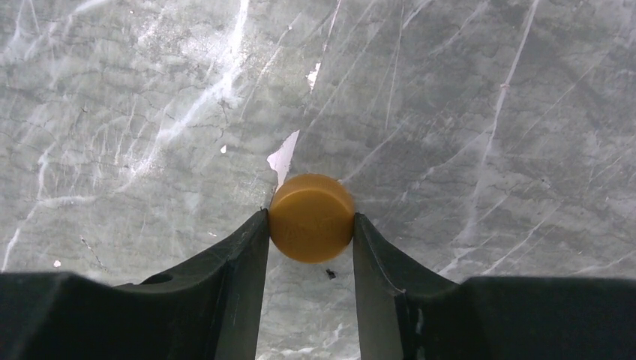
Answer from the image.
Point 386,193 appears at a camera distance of 15.0 cm.
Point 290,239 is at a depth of 14.5 cm.
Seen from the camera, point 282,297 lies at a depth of 17.3 cm.
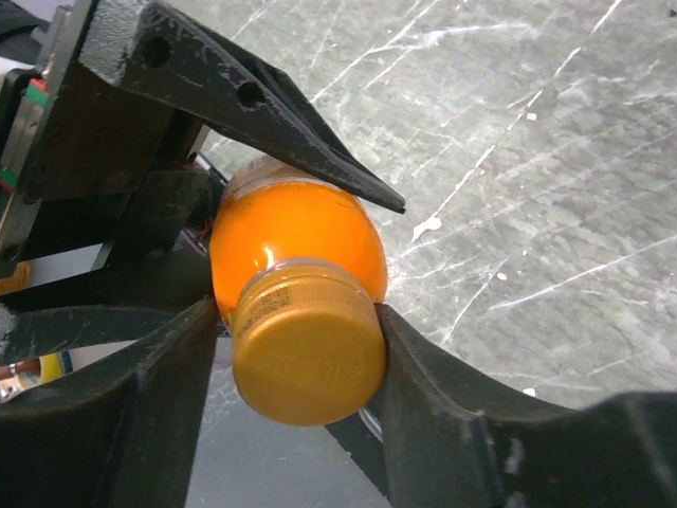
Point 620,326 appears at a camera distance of 38.9 cm.
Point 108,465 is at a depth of 7.0 cm.
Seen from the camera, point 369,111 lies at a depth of 47.7 cm.
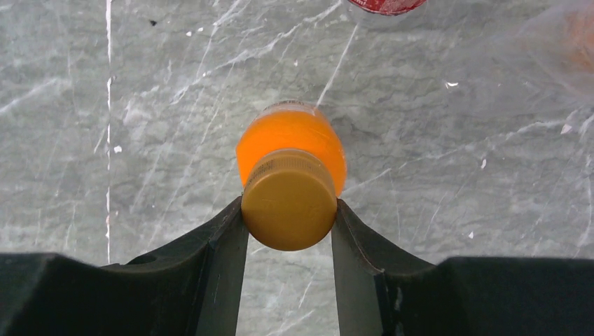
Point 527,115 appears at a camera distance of 26.2 cm.
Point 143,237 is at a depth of 28.9 cm.
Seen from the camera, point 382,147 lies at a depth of 26.9 cm.
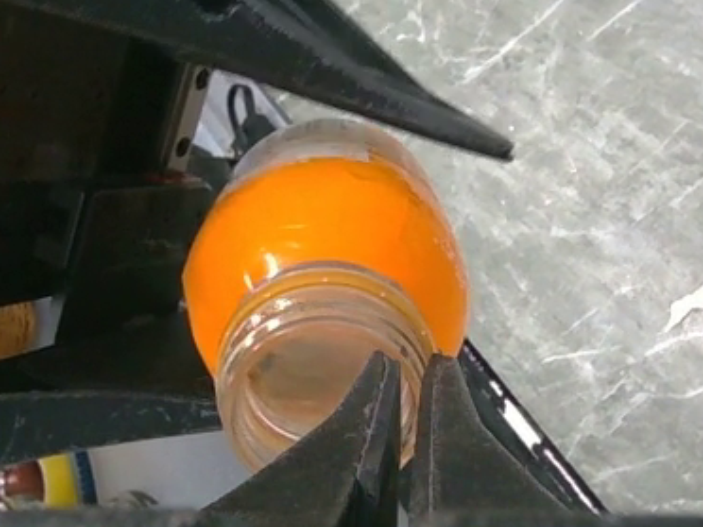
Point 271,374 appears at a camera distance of 15.8 cm.
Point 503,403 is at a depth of 49.7 cm.
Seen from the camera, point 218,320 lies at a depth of 17.2 cm.
